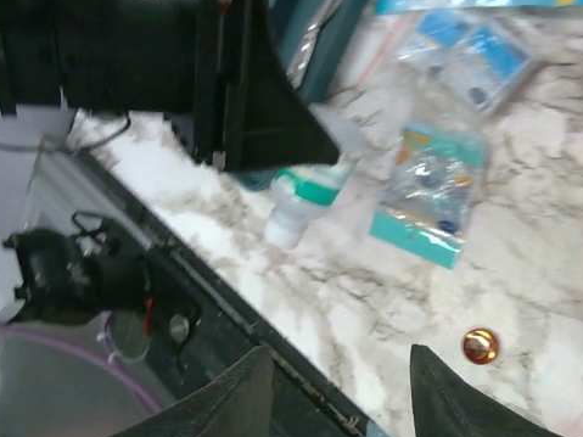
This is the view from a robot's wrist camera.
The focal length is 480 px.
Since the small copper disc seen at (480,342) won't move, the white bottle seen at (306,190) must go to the right in the image to meet it.
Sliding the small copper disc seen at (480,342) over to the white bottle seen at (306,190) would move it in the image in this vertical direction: up.
